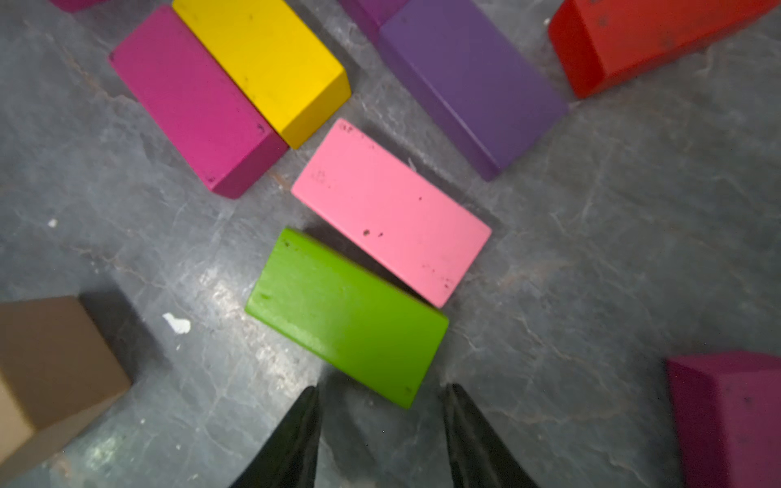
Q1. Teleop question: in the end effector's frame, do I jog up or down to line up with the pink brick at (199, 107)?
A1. up

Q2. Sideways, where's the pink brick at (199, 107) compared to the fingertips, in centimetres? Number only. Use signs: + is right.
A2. -6.3

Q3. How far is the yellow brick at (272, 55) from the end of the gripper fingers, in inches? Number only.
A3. 4.6

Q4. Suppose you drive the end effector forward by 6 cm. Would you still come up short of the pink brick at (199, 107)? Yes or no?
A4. No.

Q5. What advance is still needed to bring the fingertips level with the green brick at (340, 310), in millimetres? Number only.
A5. 7

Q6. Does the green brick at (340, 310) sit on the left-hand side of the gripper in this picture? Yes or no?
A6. Yes.

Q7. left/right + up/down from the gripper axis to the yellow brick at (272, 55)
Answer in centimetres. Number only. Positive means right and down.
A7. [-3.8, -10.0]

